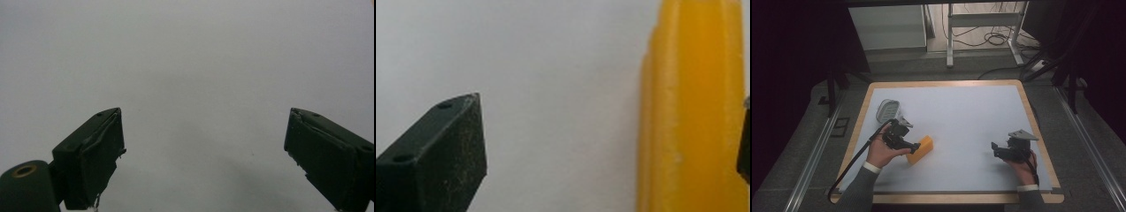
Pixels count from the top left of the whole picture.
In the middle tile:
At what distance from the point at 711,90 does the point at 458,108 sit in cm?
7.9

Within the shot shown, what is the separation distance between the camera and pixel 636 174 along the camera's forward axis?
0.576ft

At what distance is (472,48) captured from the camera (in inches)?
8.10

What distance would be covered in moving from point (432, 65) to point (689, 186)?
155 mm

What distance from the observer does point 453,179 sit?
88 millimetres

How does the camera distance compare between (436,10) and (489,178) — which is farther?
(436,10)

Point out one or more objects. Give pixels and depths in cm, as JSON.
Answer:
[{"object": "yellow block", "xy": [694, 158], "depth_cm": 11.0}]

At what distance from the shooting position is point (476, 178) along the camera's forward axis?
0.10 meters

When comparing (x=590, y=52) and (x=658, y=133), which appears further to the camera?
(x=590, y=52)

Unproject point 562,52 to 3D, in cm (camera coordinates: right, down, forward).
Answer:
(0.0, -2.9, 20.0)

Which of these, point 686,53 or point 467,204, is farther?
point 686,53

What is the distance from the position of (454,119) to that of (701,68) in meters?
0.08

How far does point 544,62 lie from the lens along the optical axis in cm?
19.9

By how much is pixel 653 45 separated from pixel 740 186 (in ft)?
0.22

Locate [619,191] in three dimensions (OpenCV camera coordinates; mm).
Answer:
(28, 42, 174)

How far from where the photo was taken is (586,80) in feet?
0.64

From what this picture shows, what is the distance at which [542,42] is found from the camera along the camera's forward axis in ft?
0.67

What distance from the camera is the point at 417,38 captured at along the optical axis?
211mm
